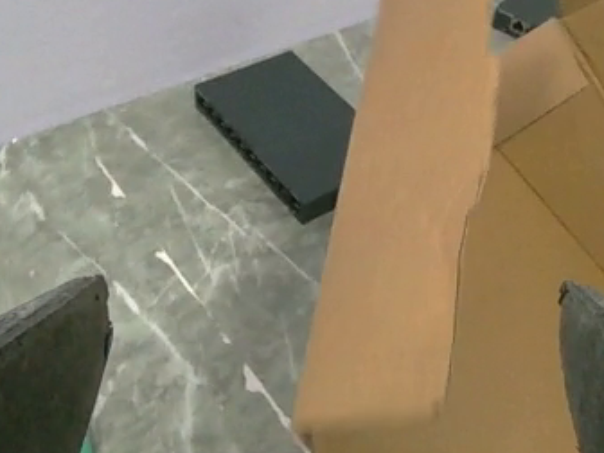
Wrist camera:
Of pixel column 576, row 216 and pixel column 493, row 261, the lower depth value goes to pixel column 493, row 261.
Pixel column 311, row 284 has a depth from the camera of 566 millimeters.
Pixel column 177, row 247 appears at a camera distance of 579 millimeters.
